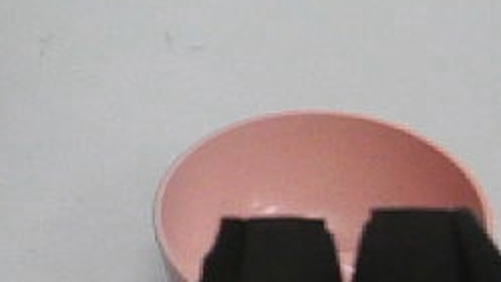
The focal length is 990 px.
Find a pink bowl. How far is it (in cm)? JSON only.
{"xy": [322, 166], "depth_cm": 46.2}
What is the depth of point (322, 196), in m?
0.461
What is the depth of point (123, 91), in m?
0.571
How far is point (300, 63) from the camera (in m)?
0.610
